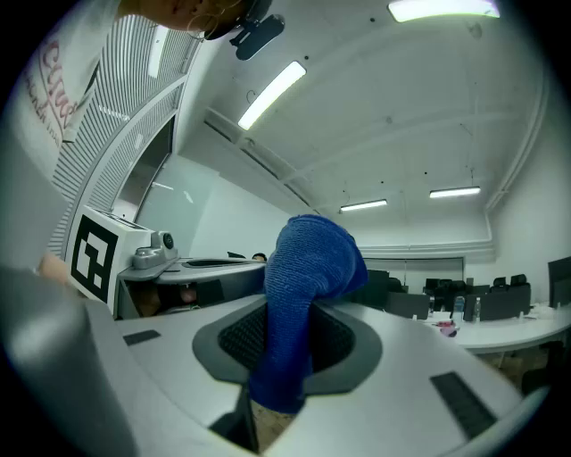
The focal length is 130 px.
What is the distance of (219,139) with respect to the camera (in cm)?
249.5

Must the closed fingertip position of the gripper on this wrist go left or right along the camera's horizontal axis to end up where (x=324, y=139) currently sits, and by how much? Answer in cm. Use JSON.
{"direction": "right", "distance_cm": 73.4}

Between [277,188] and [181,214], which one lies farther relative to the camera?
[277,188]

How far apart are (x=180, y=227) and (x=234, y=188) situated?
1285mm

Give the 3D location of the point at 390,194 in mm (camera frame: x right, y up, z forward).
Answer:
(2721, 909, 2993)

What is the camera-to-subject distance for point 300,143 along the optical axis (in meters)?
2.529

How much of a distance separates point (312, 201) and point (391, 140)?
296.3 centimetres

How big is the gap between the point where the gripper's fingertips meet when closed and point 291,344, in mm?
42

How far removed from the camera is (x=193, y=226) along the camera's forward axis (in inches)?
77.32

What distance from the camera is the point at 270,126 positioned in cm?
227.7

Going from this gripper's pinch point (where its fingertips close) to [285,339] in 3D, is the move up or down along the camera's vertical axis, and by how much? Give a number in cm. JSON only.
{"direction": "down", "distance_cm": 2.6}

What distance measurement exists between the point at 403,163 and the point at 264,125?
2.929m

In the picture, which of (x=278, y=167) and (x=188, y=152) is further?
(x=278, y=167)

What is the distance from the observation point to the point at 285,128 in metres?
2.279

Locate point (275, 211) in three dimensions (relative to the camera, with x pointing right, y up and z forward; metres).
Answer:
(-0.297, 0.412, 3.325)

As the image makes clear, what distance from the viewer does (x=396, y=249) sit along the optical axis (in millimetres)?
2986

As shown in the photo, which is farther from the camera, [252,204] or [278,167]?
[278,167]

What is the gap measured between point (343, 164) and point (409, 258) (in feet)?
9.802

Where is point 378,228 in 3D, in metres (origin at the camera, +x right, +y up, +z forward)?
(2.783, -0.013, 3.641)

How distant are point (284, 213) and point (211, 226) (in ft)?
6.066

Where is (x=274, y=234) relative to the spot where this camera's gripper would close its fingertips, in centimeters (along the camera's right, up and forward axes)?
(-30.0, -8.6, 310.3)

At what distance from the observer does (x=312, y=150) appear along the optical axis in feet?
8.610

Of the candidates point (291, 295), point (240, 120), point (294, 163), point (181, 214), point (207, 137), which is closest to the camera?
point (291, 295)

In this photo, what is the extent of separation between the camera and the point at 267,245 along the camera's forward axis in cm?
302.8

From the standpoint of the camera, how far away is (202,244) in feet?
6.879

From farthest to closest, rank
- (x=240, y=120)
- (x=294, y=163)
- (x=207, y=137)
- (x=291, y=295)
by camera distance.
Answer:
1. (x=294, y=163)
2. (x=207, y=137)
3. (x=240, y=120)
4. (x=291, y=295)

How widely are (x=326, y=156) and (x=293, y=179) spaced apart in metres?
1.328
